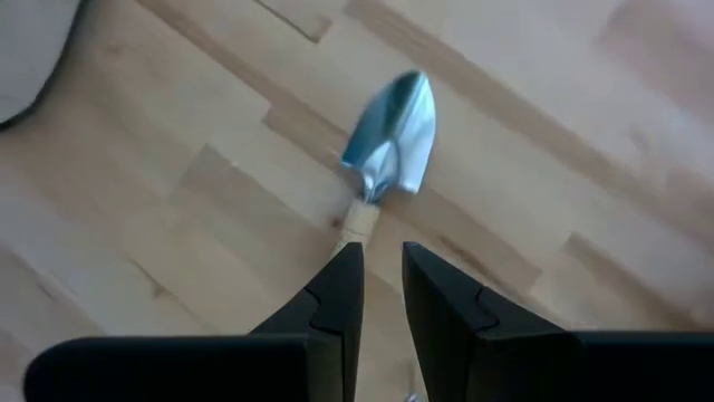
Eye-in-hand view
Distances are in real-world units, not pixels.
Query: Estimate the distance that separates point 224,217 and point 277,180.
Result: 4.0 centimeters
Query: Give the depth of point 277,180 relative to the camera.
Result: 21.9 centimeters
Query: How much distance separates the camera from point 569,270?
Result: 20.2 centimeters
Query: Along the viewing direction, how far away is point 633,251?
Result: 19.9 centimeters
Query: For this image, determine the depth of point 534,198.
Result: 20.4 centimeters
